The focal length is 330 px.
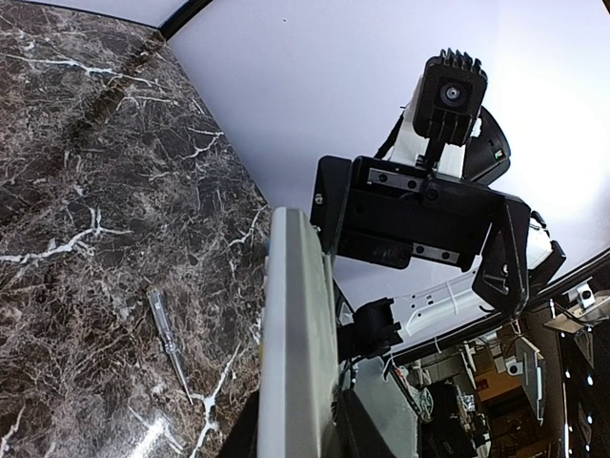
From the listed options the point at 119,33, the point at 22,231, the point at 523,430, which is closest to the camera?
the point at 22,231

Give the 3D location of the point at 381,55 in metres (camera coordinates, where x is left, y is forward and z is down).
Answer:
(-0.171, 0.583, -0.352)

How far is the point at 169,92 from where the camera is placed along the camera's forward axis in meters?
0.53

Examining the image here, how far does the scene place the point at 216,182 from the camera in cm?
53.4

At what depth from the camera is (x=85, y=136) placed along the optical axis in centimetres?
32.2

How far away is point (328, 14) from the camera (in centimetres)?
57.8

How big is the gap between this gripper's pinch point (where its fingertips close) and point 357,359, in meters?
0.46

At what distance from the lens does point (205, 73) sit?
68.0 cm

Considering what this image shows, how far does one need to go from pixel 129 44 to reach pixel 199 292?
0.46 metres

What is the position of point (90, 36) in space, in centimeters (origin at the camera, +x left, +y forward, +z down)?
(32.7, 38.2, -30.5)

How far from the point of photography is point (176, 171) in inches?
17.88

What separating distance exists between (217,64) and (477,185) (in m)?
0.66

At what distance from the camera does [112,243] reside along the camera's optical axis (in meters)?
0.30

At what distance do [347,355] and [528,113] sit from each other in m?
0.61

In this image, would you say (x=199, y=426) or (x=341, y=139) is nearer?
(x=199, y=426)

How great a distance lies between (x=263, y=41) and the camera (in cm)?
62.8

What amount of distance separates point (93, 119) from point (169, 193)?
0.14 m

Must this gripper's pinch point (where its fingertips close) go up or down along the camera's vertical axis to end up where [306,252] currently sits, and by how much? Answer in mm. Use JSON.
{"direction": "up", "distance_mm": 46}

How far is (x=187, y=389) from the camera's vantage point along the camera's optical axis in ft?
0.97

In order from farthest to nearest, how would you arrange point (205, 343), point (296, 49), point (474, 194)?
point (296, 49)
point (205, 343)
point (474, 194)

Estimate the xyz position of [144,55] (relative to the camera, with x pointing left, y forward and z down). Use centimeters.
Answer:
(28.1, 49.9, -32.0)

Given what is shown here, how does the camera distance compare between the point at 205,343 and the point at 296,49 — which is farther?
the point at 296,49

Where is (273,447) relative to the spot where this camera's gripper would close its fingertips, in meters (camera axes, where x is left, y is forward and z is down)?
(0.008, -0.033, -0.007)

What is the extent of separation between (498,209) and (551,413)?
543.2 centimetres

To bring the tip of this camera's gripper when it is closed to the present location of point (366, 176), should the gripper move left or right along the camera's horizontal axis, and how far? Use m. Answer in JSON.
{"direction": "right", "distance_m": 0.044}

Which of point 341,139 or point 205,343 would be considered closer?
point 205,343

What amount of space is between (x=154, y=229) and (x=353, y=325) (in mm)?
365
